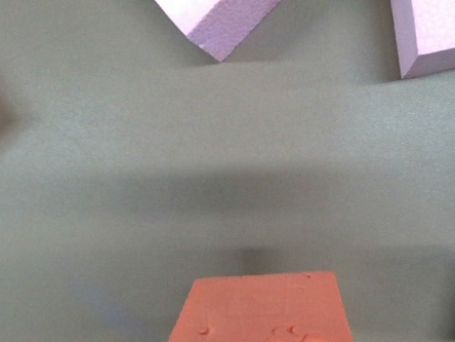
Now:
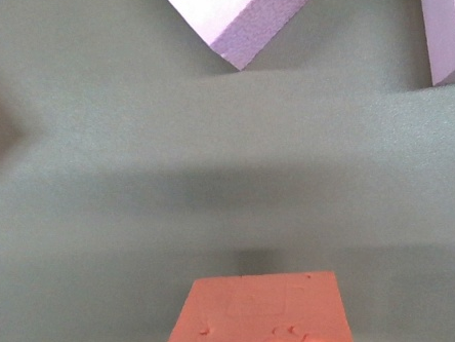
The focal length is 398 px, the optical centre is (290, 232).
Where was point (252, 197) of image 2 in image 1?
[231, 183]
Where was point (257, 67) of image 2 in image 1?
[236, 59]
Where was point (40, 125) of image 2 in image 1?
[31, 112]
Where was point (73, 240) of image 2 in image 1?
[61, 223]
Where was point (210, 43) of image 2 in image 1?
[187, 33]
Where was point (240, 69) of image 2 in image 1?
[220, 60]
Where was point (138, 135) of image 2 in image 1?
[124, 122]
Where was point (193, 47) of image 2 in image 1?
[176, 40]
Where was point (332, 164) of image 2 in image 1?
[307, 152]
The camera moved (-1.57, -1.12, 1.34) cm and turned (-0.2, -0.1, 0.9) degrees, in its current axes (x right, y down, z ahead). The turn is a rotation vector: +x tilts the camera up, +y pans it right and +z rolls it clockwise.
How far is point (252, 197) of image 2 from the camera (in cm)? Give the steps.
In image 1: (231, 183)
Lens distortion: small
With the camera's turn undone = (231, 183) rotated by (0.2, 0.1, -0.9) degrees = (231, 183)
Disparity in x = 231 - 252 = -21 px
Pixels from centre = 231 - 290 = -59 px
Depth = (focal length * move right - pixels from centre * move ahead) / disparity = (398 * (-1.57) - (-59) * 1.34) / (-21) = (-624.86 - (-79.06)) / (-21) = -545.8 / (-21) = 26.0 cm
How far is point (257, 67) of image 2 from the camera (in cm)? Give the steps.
In image 1: (236, 59)
Lens distortion: small
With the camera's turn undone = (236, 59) rotated by (0.2, 0.1, -0.9) degrees = (234, 58)
Disparity in x = 234 - 257 = -23 px
Pixels from centre = 234 - 290 = -56 px
Depth = (focal length * move right - pixels from centre * move ahead) / disparity = (398 * (-1.57) - (-56) * 1.34) / (-23) = (-624.86 - (-75.04)) / (-23) = -549.82 / (-23) = 23.9 cm
